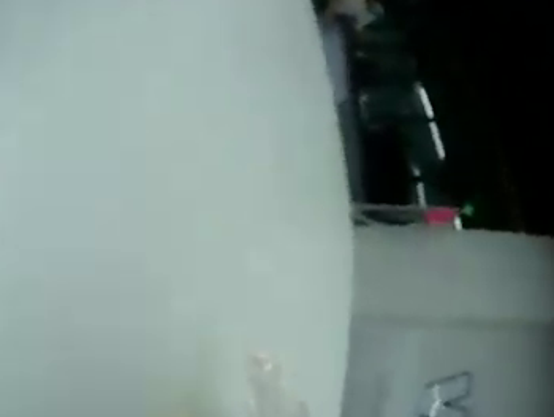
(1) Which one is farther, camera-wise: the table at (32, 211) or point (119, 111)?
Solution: point (119, 111)
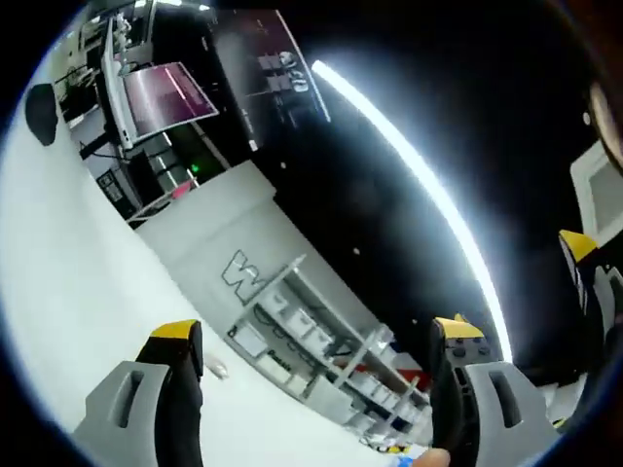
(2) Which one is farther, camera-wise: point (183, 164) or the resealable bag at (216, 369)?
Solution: point (183, 164)
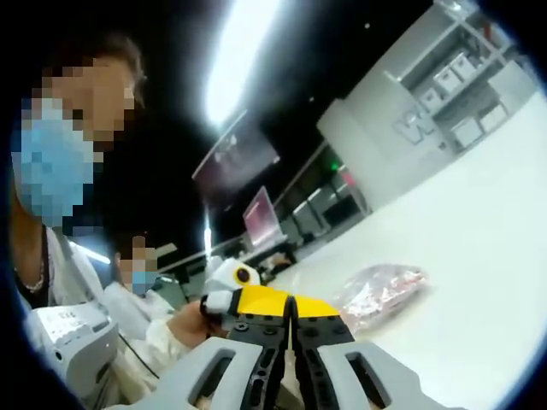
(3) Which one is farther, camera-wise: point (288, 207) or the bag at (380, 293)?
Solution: point (288, 207)
